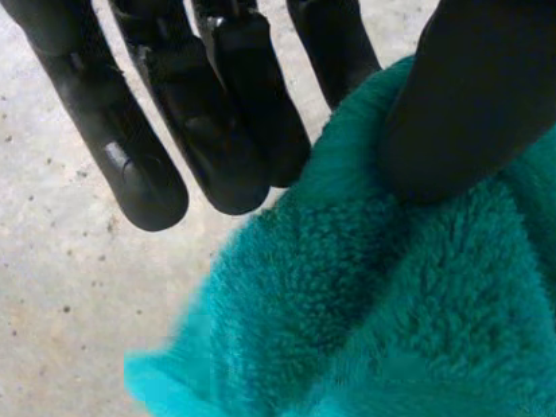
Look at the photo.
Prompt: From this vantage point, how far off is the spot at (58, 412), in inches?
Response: 21.5 inches

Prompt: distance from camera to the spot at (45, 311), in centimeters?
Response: 59.6 centimeters

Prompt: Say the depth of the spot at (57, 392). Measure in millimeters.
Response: 555 millimeters

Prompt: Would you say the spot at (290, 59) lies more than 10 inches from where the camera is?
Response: Yes

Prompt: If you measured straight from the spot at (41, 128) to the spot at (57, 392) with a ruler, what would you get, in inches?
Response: 13.6 inches

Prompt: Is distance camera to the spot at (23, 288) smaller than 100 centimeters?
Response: Yes

